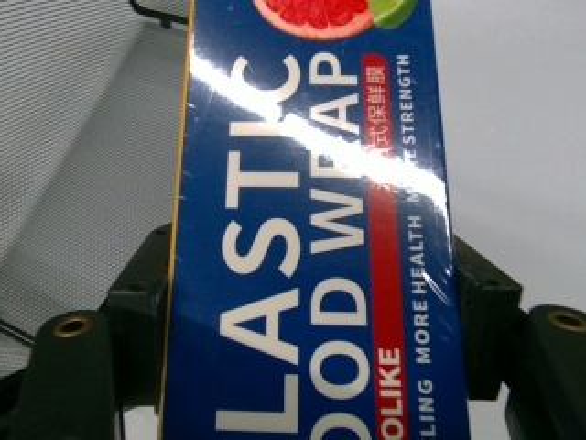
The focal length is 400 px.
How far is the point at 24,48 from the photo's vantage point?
36.4 centimetres

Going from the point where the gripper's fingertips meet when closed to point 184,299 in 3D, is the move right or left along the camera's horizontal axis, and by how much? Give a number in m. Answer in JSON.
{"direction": "left", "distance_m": 0.021}

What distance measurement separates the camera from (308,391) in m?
0.07

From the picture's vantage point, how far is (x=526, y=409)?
68 millimetres

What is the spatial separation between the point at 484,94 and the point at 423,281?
0.962ft

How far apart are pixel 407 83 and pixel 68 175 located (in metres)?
0.31

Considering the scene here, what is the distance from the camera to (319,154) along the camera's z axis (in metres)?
0.08

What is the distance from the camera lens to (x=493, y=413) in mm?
250

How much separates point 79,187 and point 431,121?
307mm

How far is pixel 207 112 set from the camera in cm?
8.5

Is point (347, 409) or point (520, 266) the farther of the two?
point (520, 266)

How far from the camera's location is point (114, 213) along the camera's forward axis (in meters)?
0.30

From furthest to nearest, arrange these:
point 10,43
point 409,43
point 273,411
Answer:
point 10,43 > point 409,43 > point 273,411

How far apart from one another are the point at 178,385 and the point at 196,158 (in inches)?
1.73

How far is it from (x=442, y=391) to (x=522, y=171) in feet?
0.90

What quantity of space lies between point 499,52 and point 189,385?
356mm

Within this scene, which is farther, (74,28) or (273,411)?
(74,28)

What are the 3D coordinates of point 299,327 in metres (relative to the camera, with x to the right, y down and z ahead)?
(0.001, 0.019, 0.071)

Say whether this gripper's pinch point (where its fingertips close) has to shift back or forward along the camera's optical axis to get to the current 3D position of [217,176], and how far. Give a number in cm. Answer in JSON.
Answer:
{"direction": "back", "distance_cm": 3.2}

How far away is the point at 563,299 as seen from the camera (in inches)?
10.61

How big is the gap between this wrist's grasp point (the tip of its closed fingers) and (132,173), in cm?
24.5

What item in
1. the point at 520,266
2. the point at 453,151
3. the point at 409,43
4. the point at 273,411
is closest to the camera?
the point at 273,411

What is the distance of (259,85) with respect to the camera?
8.7 cm

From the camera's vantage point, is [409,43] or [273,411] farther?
[409,43]

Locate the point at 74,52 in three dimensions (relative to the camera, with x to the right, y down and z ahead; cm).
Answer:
(-20.7, -15.8, 35.9)

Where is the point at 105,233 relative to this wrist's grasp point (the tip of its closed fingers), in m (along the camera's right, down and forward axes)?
(-0.147, 0.004, 0.187)

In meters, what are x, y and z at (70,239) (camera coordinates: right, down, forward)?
(-0.175, 0.015, 0.300)
